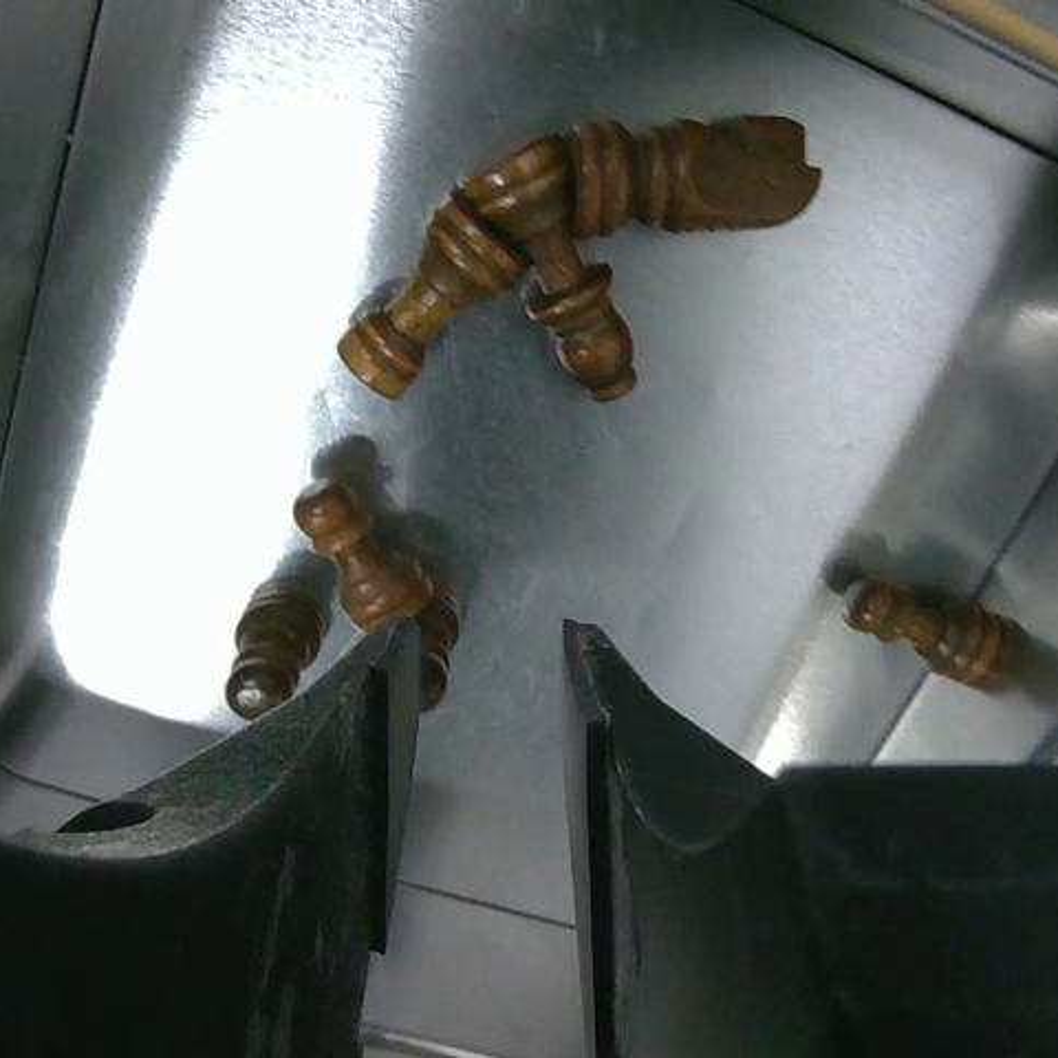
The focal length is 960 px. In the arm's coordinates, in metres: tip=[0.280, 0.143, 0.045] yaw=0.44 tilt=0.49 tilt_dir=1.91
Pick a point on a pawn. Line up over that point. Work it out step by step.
Pawn: at (966, 640)
Going straight down, the gripper lands at: (486, 552)
Gap right in the picture ≈ 0.089 m
Gap up in the picture ≈ -0.014 m
Picture right, in the arm's axes = (cos(yaw), sin(yaw)) = (cos(0.44), sin(0.44)) = (0.905, 0.426)
Picture up, in the arm's axes = (-sin(yaw), cos(yaw)) = (-0.426, 0.905)
Move = gap right · picture right + gap up · picture up = 0.089 · (0.905, 0.426) + (-0.014) · (-0.426, 0.905) = (0.087, 0.025) m
Goal = tip + move = (0.280, 0.143) + (0.087, 0.025) = (0.367, 0.168) m
Distance to move = √(0.087² + 0.025²) = 0.091 m
Lined up before the move (within 0.02 m)? 0.091 ≥ 0.02, so no
